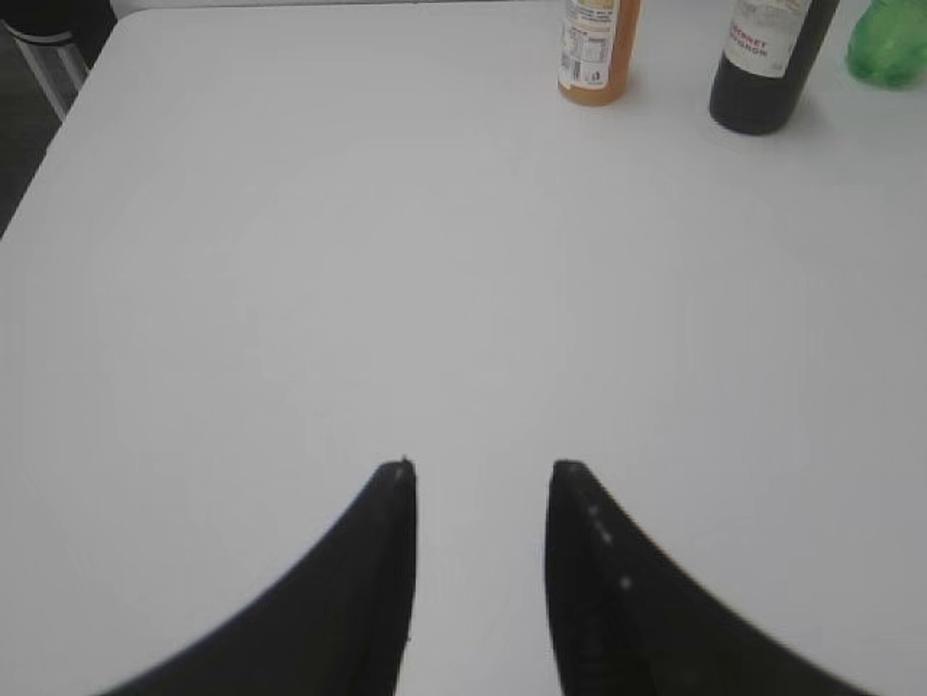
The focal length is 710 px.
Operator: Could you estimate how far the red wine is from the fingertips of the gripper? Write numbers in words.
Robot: Forty-four centimetres.
